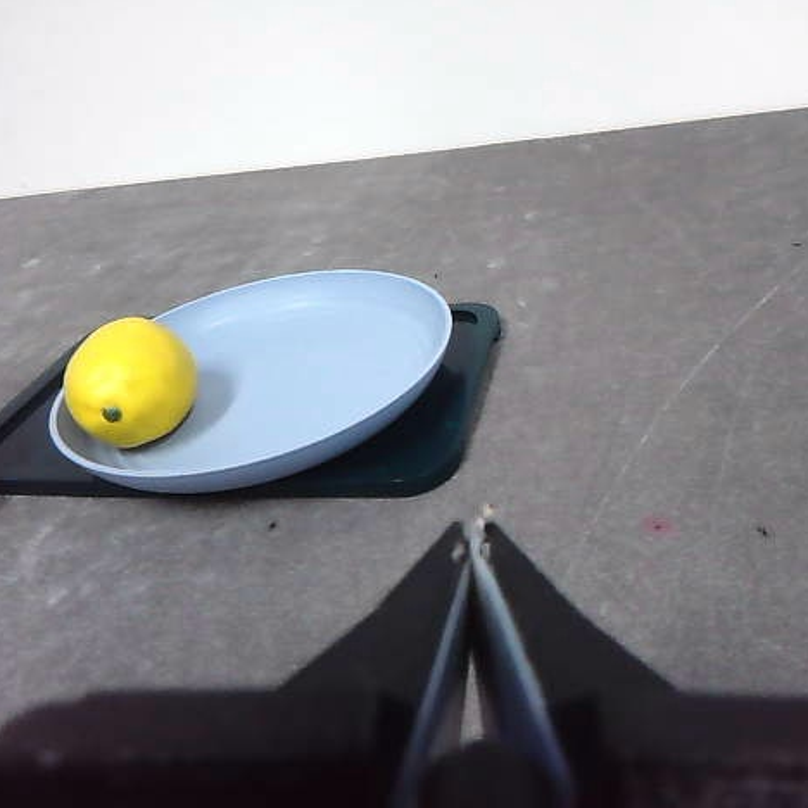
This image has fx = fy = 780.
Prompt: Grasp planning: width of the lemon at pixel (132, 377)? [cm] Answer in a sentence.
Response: The real width of the lemon at pixel (132, 377) is roughly 6.0 centimeters.

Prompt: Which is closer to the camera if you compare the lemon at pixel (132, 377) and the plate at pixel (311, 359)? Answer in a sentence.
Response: Weighing the lemon at pixel (132, 377) against the plate at pixel (311, 359) for camera distance, the nearer is the lemon.

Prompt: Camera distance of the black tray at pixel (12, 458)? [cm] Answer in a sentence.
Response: The range from the camera to the black tray at pixel (12, 458) is 39.8 centimeters.

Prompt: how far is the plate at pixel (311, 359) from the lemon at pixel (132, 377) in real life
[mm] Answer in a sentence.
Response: The segment joining the lemon at pixel (132, 377) and the plate at pixel (311, 359) has a length of 98 millimeters.

